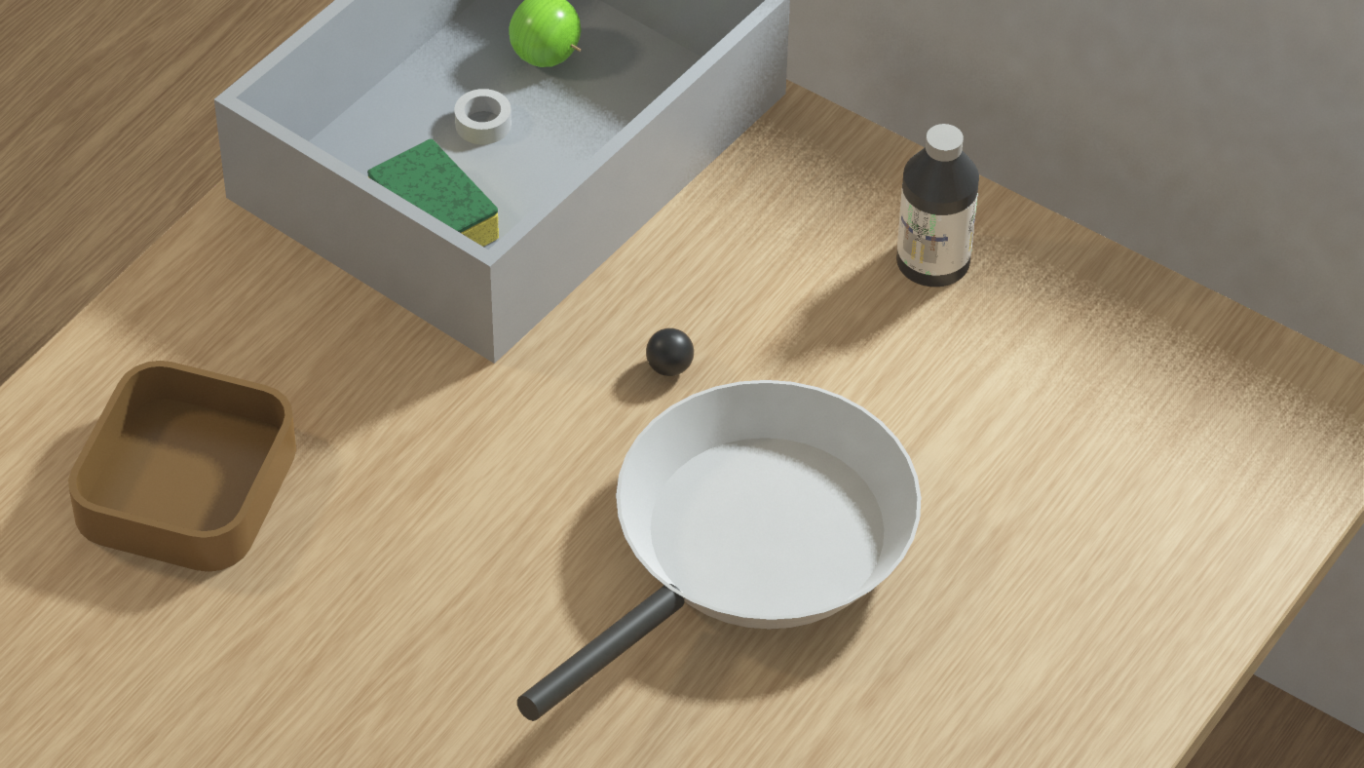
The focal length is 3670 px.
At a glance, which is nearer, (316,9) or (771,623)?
(771,623)

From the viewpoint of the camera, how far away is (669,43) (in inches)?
128.86

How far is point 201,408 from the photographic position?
299.5 cm

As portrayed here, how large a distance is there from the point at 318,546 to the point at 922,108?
947 millimetres

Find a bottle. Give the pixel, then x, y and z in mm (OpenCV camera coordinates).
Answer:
(937,211), at (210, -142, 3021)

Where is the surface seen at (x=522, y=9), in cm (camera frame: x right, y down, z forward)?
(-14.0, -32.8, 321.6)

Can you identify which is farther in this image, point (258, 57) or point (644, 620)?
point (258, 57)

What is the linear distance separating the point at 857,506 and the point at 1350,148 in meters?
0.646

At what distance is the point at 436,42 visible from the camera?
327.1cm

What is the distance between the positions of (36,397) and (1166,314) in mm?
940

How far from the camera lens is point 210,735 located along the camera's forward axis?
109.91 inches

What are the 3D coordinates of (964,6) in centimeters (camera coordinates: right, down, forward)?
(26.6, -35.6, 345.8)

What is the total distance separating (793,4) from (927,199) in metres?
0.636

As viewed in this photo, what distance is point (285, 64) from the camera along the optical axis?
3099 millimetres

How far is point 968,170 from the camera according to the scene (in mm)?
3019

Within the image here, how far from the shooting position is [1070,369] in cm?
303.6

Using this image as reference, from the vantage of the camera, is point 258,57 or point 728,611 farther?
point 258,57

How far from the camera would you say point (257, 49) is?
175.44 inches
